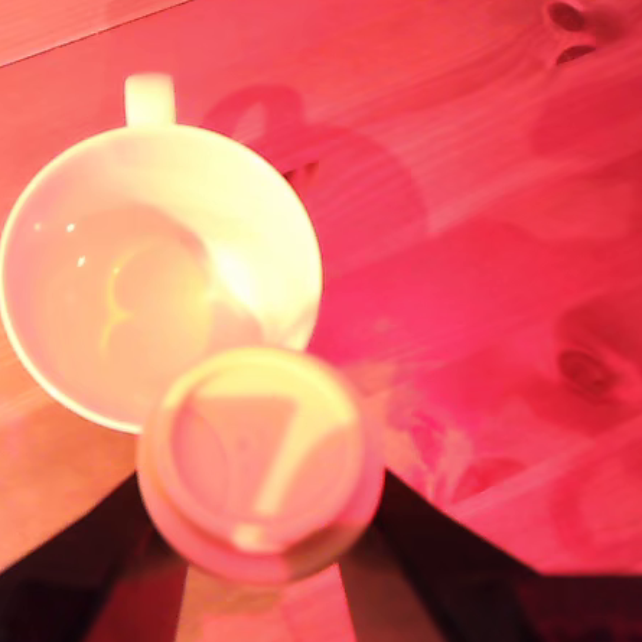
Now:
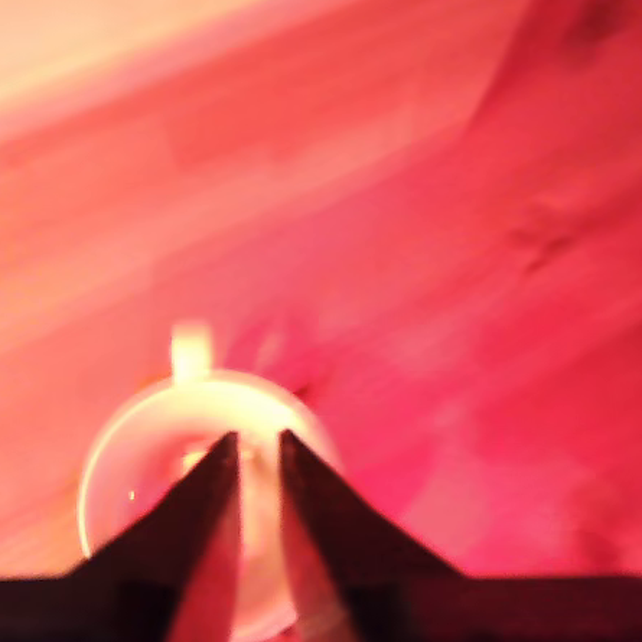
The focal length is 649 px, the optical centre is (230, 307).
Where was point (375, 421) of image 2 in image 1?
[365, 217]
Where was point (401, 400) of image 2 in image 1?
[397, 195]
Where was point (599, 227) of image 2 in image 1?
out of view
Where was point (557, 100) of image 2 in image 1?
out of view
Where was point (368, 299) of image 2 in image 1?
[373, 75]
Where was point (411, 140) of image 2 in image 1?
out of view
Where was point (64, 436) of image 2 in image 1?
out of view
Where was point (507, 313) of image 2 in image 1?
[530, 107]
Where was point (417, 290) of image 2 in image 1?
[431, 70]
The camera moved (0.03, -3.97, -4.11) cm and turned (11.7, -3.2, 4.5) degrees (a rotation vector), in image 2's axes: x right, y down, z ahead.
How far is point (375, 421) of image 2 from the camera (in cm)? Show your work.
Match in image 1: (365, 217)
Lens distortion: small
Corrected for the turn = (365, 217) rotated by (-11.7, 3.2, -4.5) degrees = (400, 338)
Disparity in y = 338 − 421 = -83 px
Pixels from centre = 338 − 307 = 31 px
Depth = (focal length × move down − pixels from centre × move ahead) ÷ disparity = (649 × (-3.97) − 31 × (-4.11)) ÷ (-83) = (-2576.53 − (-127.41)) ÷ (-83) = -2449.12 ÷ (-83) = 29.5 cm
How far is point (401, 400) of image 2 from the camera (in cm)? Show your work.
Match in image 1: (397, 195)
Lens distortion: small
Corrected for the turn = (397, 195) rotated by (-11.7, 3.2, -4.5) degrees = (429, 314)
Disparity in y = 314 − 400 = -86 px
Pixels from centre = 314 − 307 = 7 px
Depth = (focal length × move down − pixels from centre × move ahead) ÷ disparity = (649 × (-3.97) − 7 × (-4.11)) ÷ (-86) = (-2576.53 − (-28.77)) ÷ (-86) = -2547.76 ÷ (-86) = 29.6 cm
